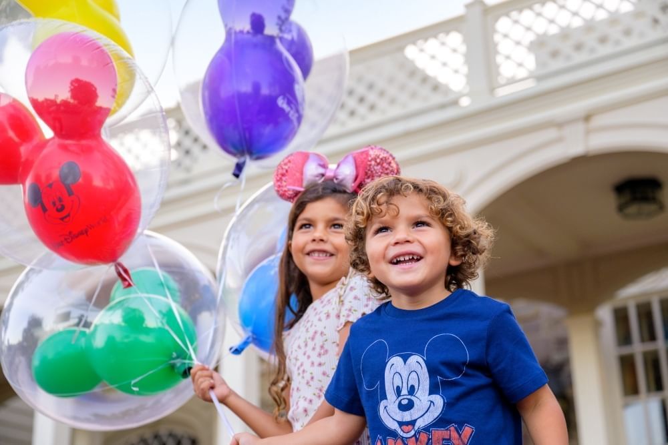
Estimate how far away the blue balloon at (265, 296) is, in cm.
261.7
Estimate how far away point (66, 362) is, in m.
2.533
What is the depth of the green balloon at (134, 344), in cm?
243.8
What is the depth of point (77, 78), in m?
2.311
